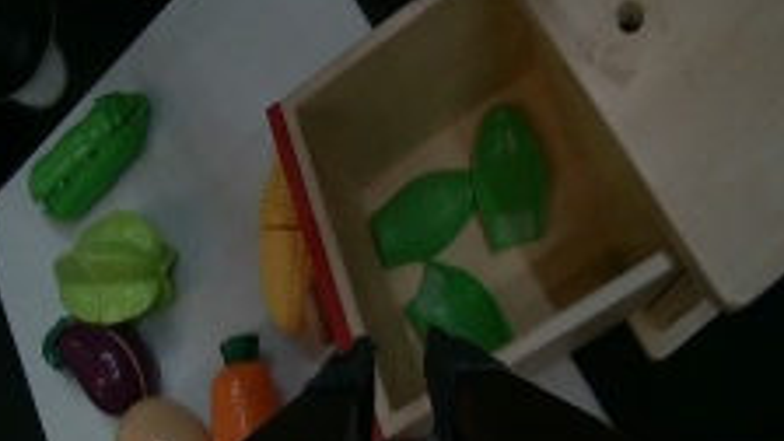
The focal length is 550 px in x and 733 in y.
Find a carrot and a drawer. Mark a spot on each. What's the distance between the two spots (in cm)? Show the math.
Carrot: at (246, 393), depth ≈ 28.9 cm
Drawer: at (411, 99), depth ≈ 27.3 cm
Difference across the image ≈ 14.0 cm
Depth difference = 28.9 − 27.3 = 1.6 cm
Total distance = √(difference across the image² + depth difference²) = √(14.0² + 1.6²) = 14.1 cm
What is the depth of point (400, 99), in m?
0.269
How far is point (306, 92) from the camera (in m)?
0.237
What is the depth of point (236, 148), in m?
0.348
